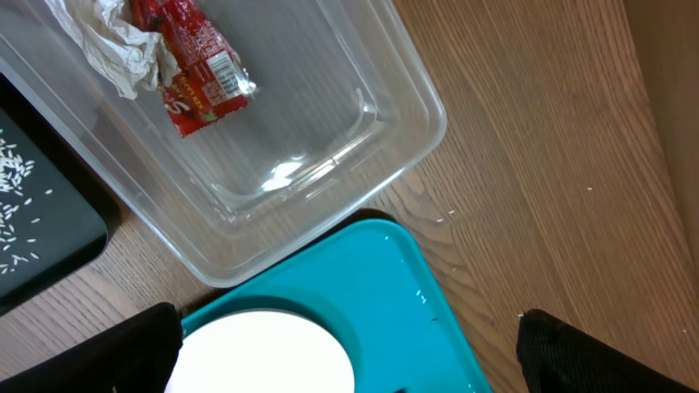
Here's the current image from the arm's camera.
[request] closer one? the surface at [57, 126] / the surface at [274, 300]
Format: JSON
[reply] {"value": "surface at [57, 126]"}
[request] closer one? the surface at [345, 356] / the surface at [308, 57]
Format: JSON
[reply] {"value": "surface at [308, 57]"}
[request] Find the depth of the surface at [357, 35]. Give it in cm. Format: JSON
[reply] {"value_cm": 29.7}
